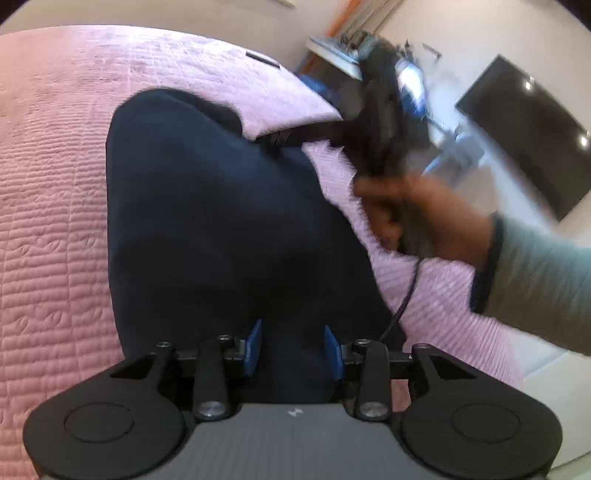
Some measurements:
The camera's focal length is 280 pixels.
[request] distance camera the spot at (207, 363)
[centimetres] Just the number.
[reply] 8.4
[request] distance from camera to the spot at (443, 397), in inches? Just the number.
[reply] 2.4
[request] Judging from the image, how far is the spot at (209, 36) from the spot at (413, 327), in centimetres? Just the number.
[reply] 188.7
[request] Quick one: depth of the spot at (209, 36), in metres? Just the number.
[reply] 1.230
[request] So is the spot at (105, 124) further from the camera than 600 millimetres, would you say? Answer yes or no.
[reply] no
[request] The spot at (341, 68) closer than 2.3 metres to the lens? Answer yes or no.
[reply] yes
